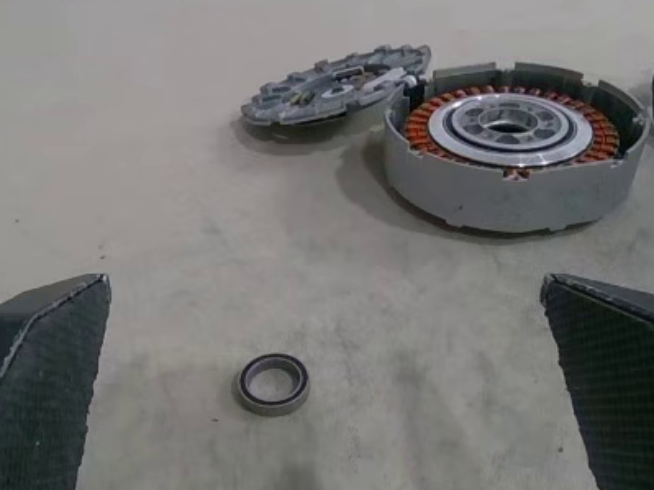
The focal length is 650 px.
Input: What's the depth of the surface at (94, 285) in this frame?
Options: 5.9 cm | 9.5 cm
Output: 9.5 cm
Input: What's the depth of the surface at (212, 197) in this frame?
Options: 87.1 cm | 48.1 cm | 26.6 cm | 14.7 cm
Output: 26.6 cm
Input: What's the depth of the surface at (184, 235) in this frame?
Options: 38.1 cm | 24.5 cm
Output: 24.5 cm
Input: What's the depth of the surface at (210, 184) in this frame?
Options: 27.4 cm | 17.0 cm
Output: 27.4 cm
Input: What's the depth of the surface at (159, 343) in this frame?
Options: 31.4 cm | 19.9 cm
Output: 19.9 cm
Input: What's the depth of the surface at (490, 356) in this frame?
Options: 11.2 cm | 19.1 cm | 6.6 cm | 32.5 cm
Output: 19.1 cm
